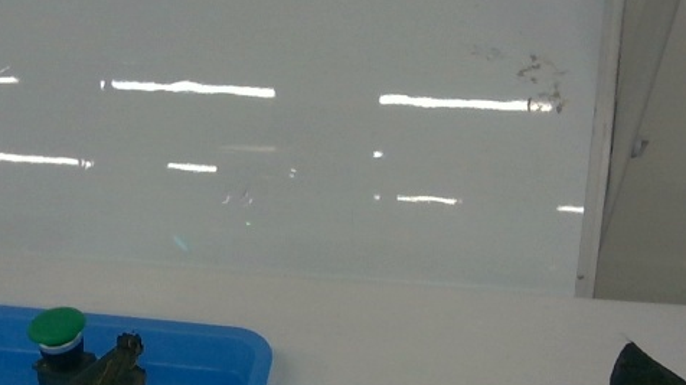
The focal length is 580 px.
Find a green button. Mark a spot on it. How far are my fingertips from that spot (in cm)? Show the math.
Where the fingertips would meet: at (374, 369), depth ≈ 10.1 cm
Green button: at (56, 326), depth ≈ 40.4 cm
Forward = object depth - fingertip depth = 40.4 - 10.1 = 30.3 cm
Right of the fingertips ≈ -19.3 cm
Down from the fingertips ≈ 3.9 cm
Straight-line distance = √(forward² + right² + down²) = √(30.3² + (-19.3)² + 3.9²) = 36.1 cm
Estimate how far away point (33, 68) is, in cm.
60.9
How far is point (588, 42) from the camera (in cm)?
58.7
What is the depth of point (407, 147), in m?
0.604
